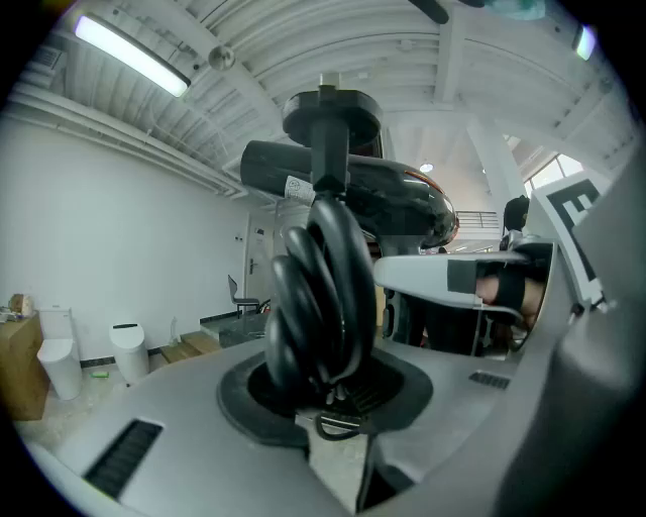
The spot at x=209, y=217 lies at roughly 2.2 meters from the camera.
In the comparison between the spot at x=204, y=227 and the spot at x=263, y=245, the closer to the camera is the spot at x=204, y=227.
The spot at x=239, y=210 lies at roughly 2.7 meters from the camera.
The estimated depth of the spot at x=222, y=187 from the camera is 2.2 meters.
In this image, the depth of the spot at x=202, y=296 is roughly 2.1 meters.
The range from the camera to the spot at x=204, y=158 is 1.7 meters.
